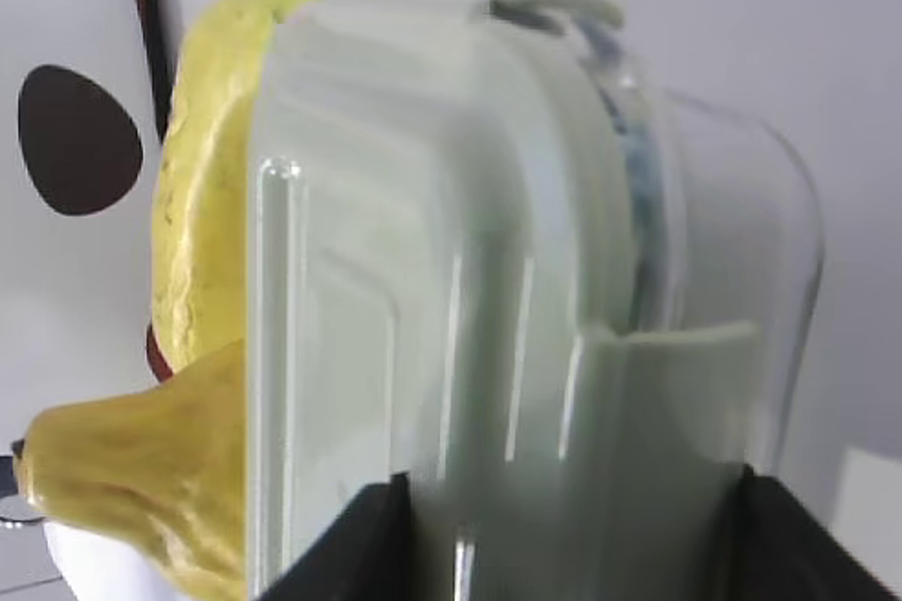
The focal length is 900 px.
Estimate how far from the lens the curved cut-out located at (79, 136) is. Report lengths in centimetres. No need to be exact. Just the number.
32
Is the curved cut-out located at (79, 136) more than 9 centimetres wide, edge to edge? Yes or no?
No.
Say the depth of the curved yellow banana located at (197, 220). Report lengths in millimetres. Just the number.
262
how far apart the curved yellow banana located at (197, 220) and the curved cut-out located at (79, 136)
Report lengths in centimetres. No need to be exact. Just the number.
10
